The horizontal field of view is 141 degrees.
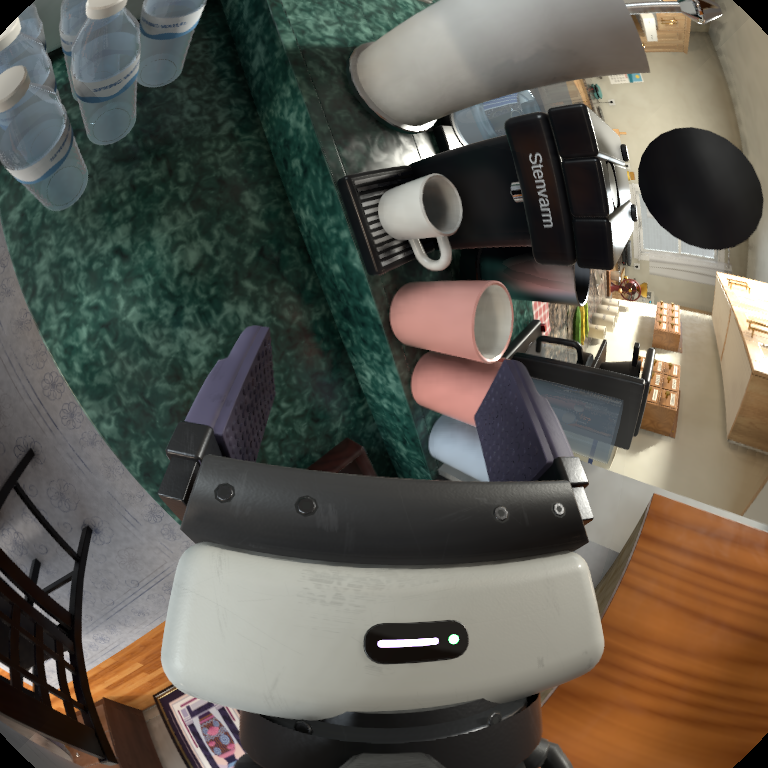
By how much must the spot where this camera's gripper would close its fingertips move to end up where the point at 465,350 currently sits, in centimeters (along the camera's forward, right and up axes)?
(15.5, 7.6, 2.9)

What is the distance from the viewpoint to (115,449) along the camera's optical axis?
262 mm

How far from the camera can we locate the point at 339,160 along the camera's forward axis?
261 mm

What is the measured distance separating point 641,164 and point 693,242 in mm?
86

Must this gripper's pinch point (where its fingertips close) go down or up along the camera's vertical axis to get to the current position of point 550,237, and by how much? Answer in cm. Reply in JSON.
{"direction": "up", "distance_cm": 10.1}

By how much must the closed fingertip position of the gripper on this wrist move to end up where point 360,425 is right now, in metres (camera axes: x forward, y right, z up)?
(0.367, -0.038, -0.070)

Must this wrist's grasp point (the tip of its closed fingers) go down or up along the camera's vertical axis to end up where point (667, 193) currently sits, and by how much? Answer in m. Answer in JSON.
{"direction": "up", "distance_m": 0.170}

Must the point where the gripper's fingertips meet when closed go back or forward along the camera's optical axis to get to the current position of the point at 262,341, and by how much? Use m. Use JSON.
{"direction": "back", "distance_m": 0.026}

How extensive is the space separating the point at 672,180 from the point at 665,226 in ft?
0.154

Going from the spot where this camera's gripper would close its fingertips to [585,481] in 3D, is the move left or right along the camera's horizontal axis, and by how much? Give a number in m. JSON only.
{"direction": "right", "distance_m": 0.063}

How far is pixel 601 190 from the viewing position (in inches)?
5.35

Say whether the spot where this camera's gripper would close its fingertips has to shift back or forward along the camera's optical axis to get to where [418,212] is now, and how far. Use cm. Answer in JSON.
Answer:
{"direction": "forward", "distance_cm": 11.1}

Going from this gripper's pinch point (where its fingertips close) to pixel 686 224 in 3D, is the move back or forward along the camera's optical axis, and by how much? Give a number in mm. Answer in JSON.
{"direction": "forward", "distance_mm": 30}

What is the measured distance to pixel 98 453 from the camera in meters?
0.860

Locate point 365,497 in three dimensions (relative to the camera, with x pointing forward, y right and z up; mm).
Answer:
(63, -4, -24)

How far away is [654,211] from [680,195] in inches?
1.35

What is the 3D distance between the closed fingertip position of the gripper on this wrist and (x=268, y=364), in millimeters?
48

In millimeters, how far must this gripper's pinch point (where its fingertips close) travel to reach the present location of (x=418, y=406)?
292

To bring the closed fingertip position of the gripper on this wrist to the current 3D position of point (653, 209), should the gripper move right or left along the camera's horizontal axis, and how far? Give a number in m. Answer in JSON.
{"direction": "right", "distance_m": 0.252}

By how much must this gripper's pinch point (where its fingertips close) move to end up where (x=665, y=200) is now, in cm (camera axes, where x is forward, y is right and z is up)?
(3.5, 25.7, 16.5)
